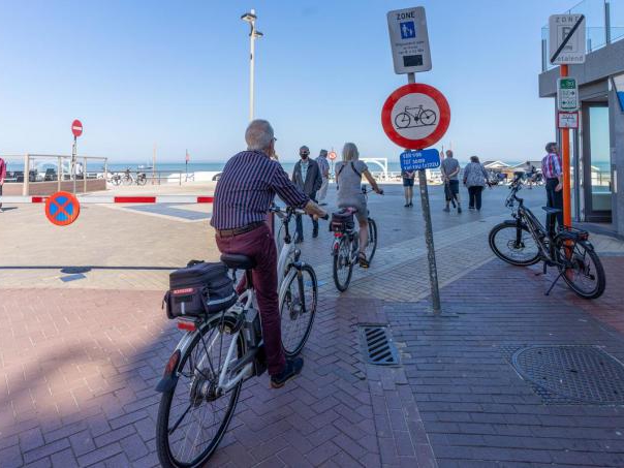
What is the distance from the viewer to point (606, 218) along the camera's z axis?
10.6 meters

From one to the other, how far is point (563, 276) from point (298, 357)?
3.86 metres

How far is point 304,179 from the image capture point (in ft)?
30.5

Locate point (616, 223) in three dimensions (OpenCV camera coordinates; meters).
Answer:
(6.07, -0.21, 8.82)

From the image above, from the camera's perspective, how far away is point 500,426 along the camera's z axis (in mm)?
2817

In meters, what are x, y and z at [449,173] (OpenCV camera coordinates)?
(4.49, -1.98, 14.50)

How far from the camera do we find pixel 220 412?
2.78m

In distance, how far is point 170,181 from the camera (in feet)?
123

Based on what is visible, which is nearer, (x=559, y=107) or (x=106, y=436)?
(x=106, y=436)

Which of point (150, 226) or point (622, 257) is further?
point (150, 226)

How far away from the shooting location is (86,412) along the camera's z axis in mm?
3062

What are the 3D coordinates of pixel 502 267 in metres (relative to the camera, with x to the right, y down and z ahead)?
(2.97, 0.51, 6.92)

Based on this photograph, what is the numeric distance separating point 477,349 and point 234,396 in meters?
2.23

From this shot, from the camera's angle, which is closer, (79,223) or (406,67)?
(406,67)

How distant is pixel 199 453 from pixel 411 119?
12.1 feet

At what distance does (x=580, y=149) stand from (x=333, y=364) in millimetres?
9686

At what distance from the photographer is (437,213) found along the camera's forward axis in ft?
47.0

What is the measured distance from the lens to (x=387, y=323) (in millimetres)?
4651

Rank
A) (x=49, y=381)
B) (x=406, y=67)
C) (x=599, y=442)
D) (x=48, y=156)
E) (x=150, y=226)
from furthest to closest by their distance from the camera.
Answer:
(x=48, y=156) → (x=150, y=226) → (x=406, y=67) → (x=49, y=381) → (x=599, y=442)

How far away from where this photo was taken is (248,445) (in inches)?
107

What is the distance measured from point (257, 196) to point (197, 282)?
79cm

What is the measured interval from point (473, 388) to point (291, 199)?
1919mm

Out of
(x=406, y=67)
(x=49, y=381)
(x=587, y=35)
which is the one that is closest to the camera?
(x=49, y=381)
